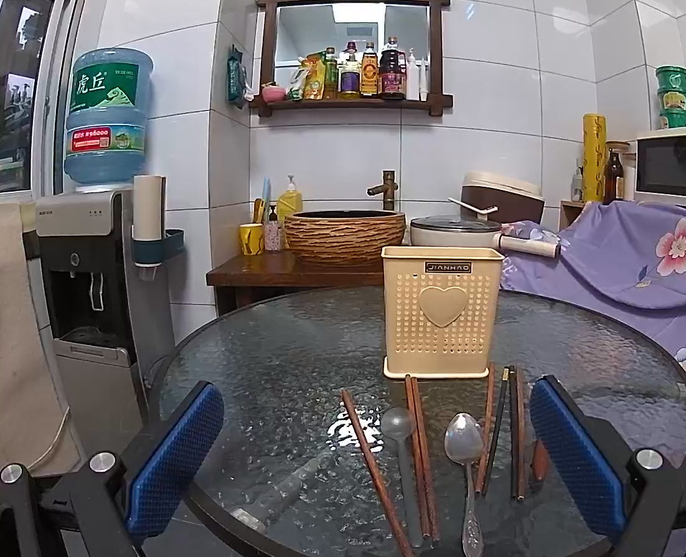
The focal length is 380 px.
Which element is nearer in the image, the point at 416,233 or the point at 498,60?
the point at 416,233

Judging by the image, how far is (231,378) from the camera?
1.533ft

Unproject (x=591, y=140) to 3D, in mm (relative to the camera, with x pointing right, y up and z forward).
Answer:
(945, 534, 1170)

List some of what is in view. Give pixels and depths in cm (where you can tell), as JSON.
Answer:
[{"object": "microwave", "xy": [684, 163], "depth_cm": 73.5}, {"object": "clear plastic spoon", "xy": [400, 445]}, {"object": "water dispenser", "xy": [92, 251]}, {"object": "round glass table", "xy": [277, 350]}, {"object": "woven basin", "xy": [343, 234], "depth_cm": 105.3}, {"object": "cream perforated utensil holder", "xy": [442, 313], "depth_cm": 43.4}]

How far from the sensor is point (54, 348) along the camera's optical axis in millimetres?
904

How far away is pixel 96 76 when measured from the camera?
76.5cm

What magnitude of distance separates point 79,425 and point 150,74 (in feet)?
3.672

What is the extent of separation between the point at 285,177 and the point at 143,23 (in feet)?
2.710

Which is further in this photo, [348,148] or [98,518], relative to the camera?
[348,148]

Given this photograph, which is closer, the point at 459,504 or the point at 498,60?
the point at 459,504

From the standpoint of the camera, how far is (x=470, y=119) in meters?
1.354

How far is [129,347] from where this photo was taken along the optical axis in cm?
92.0

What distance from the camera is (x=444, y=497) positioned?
0.856 feet

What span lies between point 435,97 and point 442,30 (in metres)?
0.327

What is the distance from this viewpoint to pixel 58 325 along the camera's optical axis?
0.898 m

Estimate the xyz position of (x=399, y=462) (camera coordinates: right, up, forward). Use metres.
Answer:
(0.048, -0.164, 0.310)

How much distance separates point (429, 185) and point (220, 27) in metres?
0.965

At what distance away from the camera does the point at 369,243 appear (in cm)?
107.8
